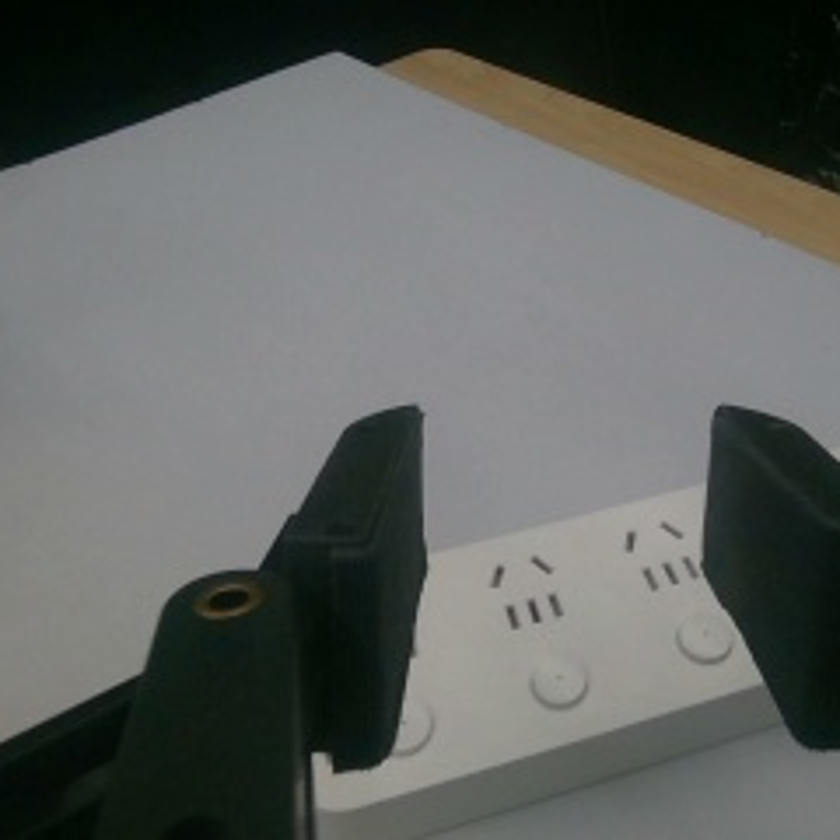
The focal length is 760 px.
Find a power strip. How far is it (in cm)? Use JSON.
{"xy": [582, 673], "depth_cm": 20.1}
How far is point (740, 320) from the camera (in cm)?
35.2
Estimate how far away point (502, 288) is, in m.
0.378
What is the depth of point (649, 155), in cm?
49.2
